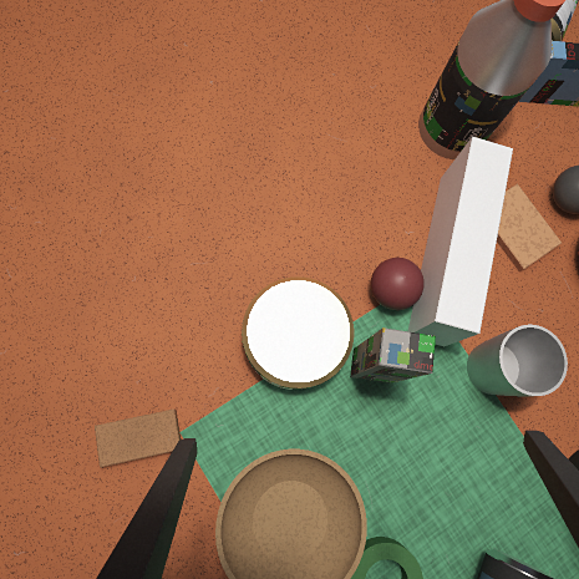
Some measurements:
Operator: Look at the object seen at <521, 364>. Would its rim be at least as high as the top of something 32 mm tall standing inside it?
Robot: Yes
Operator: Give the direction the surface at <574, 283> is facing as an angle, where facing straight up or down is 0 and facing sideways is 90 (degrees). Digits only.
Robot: 0
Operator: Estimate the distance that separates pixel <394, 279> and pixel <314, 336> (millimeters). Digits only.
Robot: 75
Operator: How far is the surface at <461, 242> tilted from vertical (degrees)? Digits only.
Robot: 90
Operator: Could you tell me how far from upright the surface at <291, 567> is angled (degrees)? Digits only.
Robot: 54
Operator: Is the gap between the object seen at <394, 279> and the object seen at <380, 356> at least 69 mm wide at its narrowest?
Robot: No
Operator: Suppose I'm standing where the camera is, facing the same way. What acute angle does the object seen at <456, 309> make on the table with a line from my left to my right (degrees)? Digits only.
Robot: 75
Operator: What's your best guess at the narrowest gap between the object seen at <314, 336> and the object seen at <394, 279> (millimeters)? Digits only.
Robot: 26
